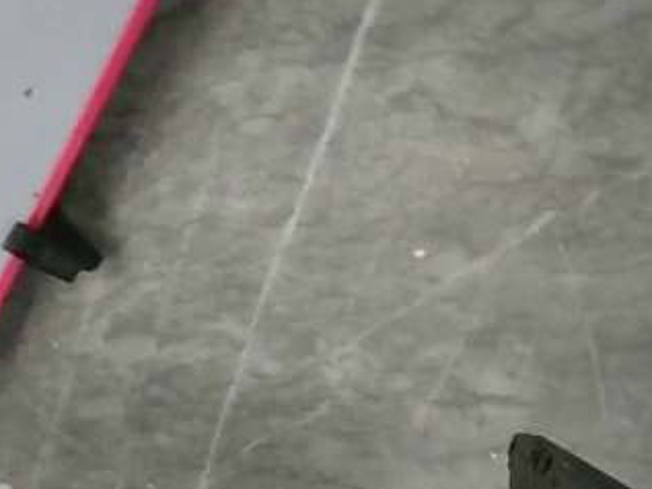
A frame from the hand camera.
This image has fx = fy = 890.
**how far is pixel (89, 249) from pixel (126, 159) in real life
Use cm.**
4.0

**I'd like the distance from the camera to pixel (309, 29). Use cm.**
32.3

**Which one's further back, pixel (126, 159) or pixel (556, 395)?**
pixel (126, 159)

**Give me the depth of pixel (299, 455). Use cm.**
33.7

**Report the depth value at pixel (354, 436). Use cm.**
32.6

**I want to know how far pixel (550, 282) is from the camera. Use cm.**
29.3

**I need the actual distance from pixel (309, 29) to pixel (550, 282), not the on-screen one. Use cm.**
12.1

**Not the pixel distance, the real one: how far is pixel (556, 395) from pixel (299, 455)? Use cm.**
10.1

